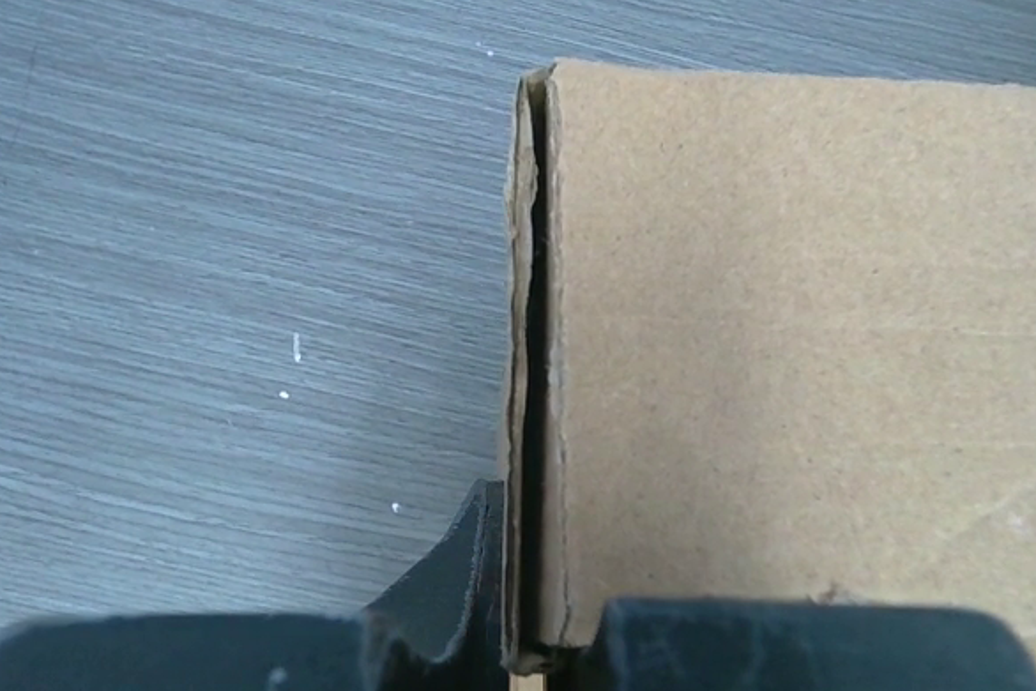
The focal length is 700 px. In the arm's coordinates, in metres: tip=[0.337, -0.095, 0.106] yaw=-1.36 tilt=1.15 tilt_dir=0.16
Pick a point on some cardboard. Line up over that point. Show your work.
Cardboard: pixel (808, 299)
Going straight down, the gripper lands at: (525, 504)
Gap right in the picture ≈ 0.019 m
Gap up in the picture ≈ 0.006 m
Picture right, in the arm's axes = (cos(yaw), sin(yaw)) = (cos(-1.36), sin(-1.36)) = (0.209, -0.978)
Picture up, in the arm's axes = (-sin(yaw), cos(yaw)) = (0.978, 0.209)
Move = gap right · picture right + gap up · picture up = 0.019 · (0.209, -0.978) + 0.006 · (0.978, 0.209) = (0.010, -0.017) m
New position = tip + move = (0.337, -0.095) + (0.010, -0.017) = (0.347, -0.112) m
Length of the move = √(0.010² + (-0.017)²) = 0.01972 m
Lined up before the move (within 0.02 m)? 0.01972 < 0.02, so yes
